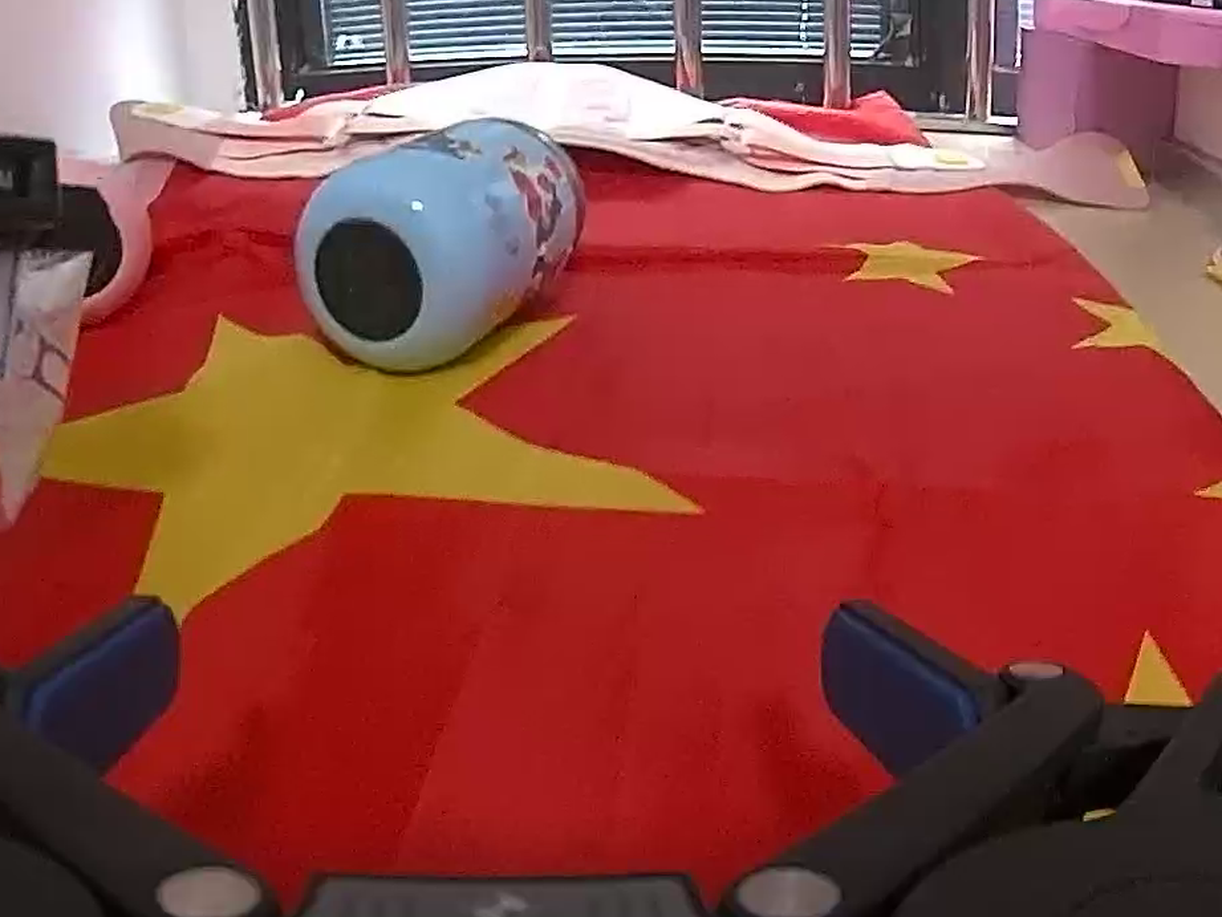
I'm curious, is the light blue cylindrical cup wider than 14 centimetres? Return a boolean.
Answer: False
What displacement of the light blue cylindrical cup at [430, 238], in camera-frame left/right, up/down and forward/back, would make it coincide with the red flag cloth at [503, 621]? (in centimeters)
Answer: right by 2.6, then down by 10.5, then back by 10.8
